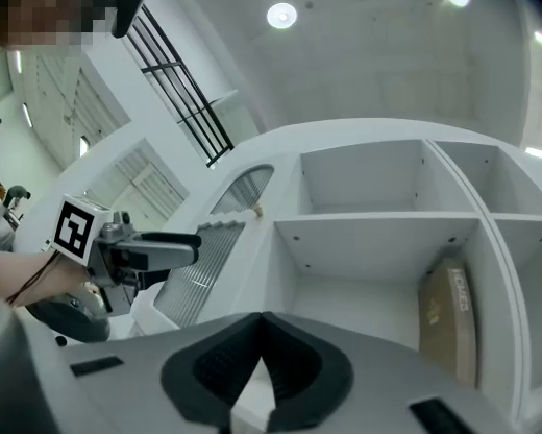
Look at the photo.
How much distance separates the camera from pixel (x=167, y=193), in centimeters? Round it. 216 cm
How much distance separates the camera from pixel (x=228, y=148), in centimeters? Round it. 249 cm
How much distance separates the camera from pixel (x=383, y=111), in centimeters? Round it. 317 cm
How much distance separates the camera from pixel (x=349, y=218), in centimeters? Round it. 26 cm
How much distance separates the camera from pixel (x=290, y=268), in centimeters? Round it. 39 cm
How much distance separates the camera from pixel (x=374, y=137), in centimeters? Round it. 98 cm
